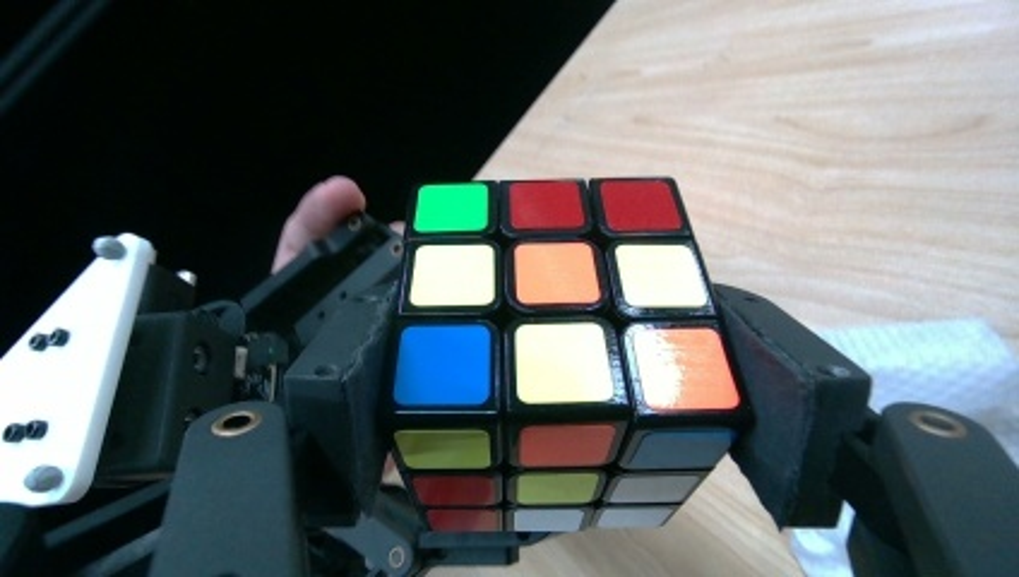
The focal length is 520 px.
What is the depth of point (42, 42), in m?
0.77
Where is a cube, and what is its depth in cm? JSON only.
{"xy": [553, 289], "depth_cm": 9.0}
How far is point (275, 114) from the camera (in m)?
0.94
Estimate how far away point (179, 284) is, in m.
0.15
